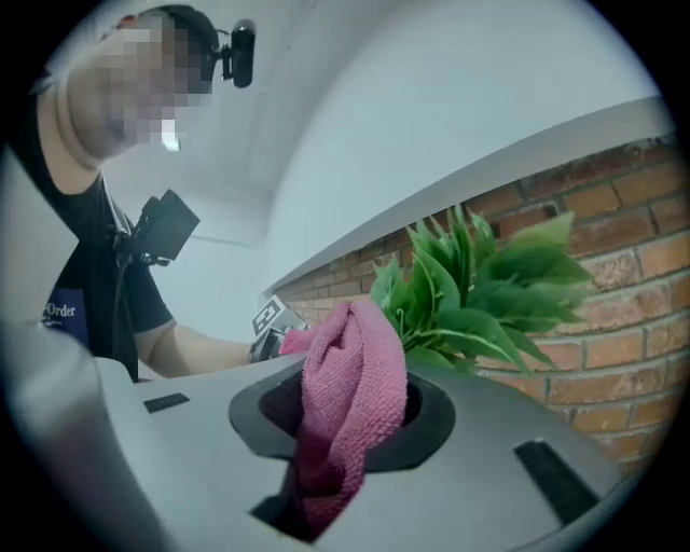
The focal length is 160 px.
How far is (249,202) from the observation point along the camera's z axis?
7.916 ft

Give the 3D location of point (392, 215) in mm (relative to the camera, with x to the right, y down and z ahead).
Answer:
(104, -125, 324)

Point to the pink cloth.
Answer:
[347, 415]

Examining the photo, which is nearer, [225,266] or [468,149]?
[468,149]

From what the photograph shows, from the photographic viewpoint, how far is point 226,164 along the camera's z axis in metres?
1.88

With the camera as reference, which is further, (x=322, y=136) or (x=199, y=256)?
(x=199, y=256)

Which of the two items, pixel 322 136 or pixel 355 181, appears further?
pixel 322 136

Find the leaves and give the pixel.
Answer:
[474, 297]

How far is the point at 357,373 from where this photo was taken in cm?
7.4

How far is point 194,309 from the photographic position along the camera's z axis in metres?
1.80

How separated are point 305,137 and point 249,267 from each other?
1942 mm

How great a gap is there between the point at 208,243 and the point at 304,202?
217.6 cm

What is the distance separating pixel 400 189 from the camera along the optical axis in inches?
10.95

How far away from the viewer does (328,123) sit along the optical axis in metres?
0.74

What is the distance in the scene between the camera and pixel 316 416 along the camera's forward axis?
66 mm

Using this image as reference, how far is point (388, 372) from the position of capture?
6.8 centimetres

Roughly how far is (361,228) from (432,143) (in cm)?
23.3

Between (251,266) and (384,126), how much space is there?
253.3cm

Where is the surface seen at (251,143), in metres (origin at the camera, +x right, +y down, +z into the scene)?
(-1.192, -1.695, 1.612)
